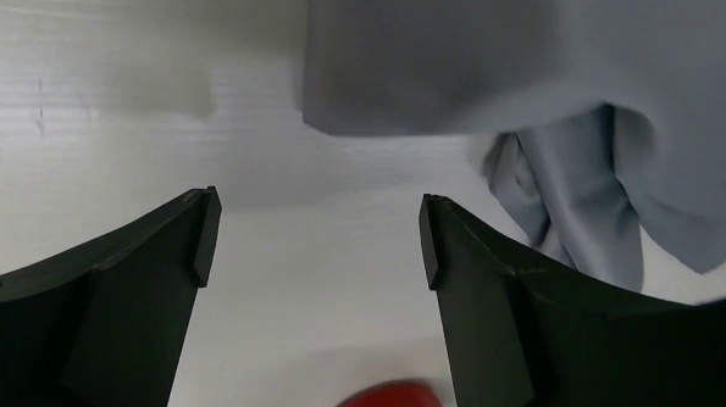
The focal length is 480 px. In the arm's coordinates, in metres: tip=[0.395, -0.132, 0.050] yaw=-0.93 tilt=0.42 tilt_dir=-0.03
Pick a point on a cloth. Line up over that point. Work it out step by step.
Cloth: pixel (434, 1)
Spot straight below the gripper: (291, 138)
Gap right in the image ≈ 0.047 m
Gap up in the image ≈ 0.052 m
Image right, in the arm's axes = (cos(yaw), sin(yaw)) = (cos(-0.93), sin(-0.93)) = (0.598, -0.802)
Image up, in the arm's axes = (-sin(yaw), cos(yaw)) = (0.802, 0.598)
Move = gap right × image right + gap up × image up = 0.047 × (0.598, -0.802) + 0.052 × (0.802, 0.598) = (0.070, -0.007) m
Goal = tip + move = (0.395, -0.132) + (0.070, -0.007) = (0.465, -0.139) m
Length of the move = √(0.070² + (-0.007)²) = 0.070 m
Lined up already (within 0.02 m)? 0.070 ≥ 0.02, so no
